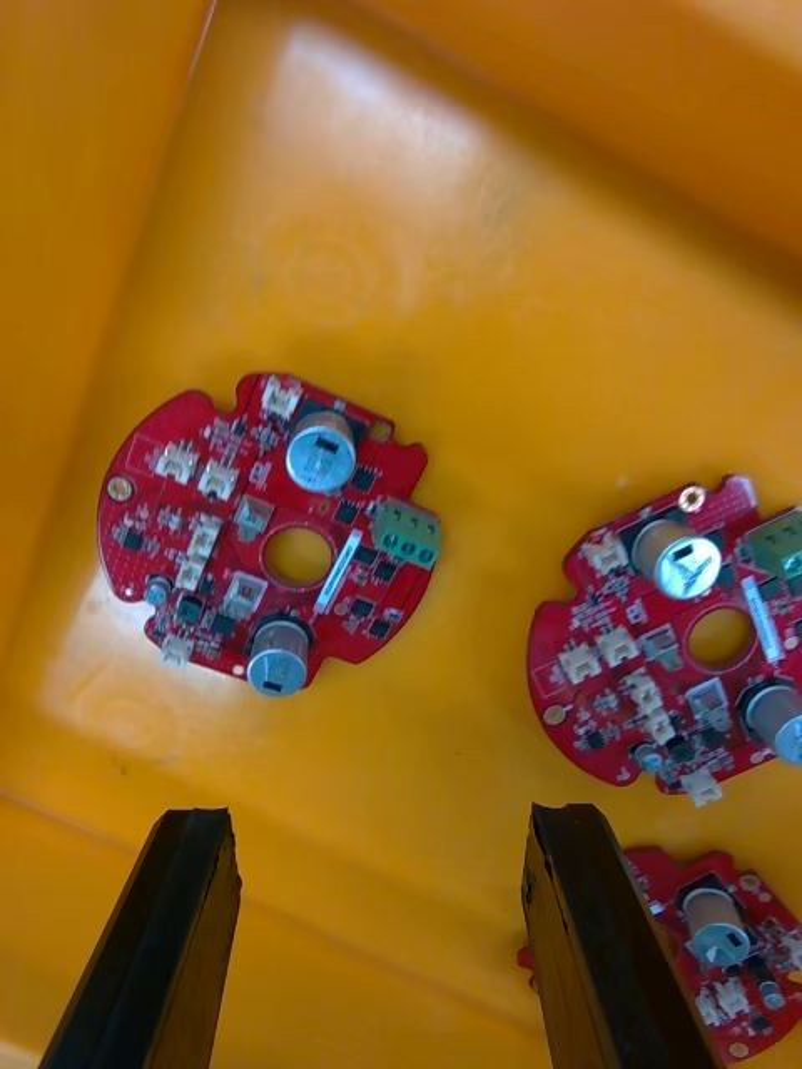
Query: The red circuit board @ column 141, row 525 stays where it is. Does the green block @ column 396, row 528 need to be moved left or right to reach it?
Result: left
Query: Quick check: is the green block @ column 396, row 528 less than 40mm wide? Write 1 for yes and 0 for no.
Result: 1
